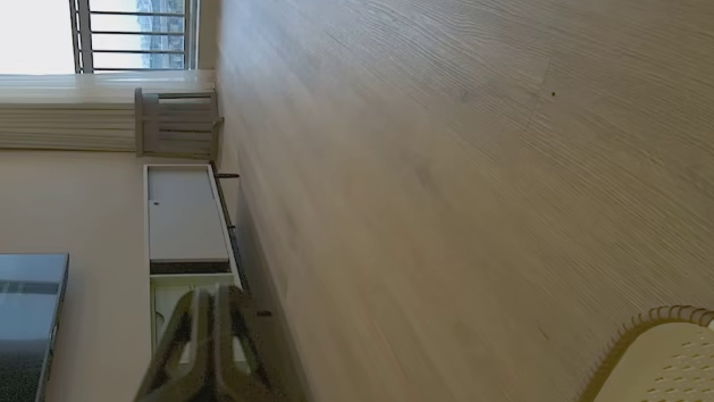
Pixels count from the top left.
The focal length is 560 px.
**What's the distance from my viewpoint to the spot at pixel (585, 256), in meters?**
0.726 meters

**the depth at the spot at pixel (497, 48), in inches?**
34.5 inches

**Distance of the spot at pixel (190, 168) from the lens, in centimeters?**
281.4 centimeters

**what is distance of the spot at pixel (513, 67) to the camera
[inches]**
33.1 inches

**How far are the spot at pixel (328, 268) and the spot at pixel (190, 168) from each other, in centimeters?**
144.4 centimeters

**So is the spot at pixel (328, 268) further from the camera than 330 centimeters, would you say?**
no

